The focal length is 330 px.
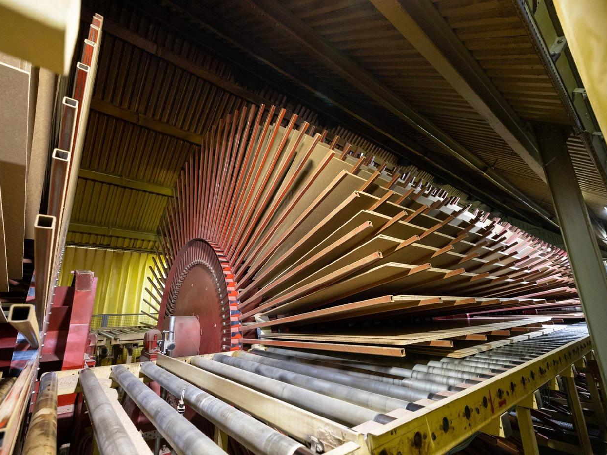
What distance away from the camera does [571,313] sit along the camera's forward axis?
16.5ft

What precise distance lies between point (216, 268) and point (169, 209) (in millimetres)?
2152

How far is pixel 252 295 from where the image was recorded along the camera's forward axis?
2.18 metres

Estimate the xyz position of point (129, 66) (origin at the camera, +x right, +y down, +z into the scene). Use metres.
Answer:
(-2.11, -1.94, 3.86)

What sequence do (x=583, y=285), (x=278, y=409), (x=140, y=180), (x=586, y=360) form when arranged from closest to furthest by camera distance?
1. (x=278, y=409)
2. (x=583, y=285)
3. (x=586, y=360)
4. (x=140, y=180)

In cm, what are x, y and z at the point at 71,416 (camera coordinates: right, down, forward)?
(-129, 105, 176)

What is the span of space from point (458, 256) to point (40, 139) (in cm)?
212

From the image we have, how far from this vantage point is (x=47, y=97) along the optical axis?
2.50 feet

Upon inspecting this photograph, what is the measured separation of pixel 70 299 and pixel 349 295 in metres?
1.61

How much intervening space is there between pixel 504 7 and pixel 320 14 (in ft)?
5.24

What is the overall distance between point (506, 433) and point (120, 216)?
581cm

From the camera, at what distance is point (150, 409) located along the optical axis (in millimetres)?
1035

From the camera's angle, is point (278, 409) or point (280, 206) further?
point (280, 206)

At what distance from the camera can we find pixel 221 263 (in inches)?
92.2

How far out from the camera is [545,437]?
12.0ft

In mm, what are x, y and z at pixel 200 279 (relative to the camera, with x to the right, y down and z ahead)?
(-820, 416, 2554)

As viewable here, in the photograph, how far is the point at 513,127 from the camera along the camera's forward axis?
329 centimetres

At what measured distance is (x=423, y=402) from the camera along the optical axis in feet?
3.36

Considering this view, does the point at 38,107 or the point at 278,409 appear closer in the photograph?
the point at 38,107

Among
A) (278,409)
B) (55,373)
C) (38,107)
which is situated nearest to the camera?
(38,107)

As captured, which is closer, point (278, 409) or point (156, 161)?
point (278, 409)

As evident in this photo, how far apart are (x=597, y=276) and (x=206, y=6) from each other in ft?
15.3

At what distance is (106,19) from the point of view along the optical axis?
347 cm
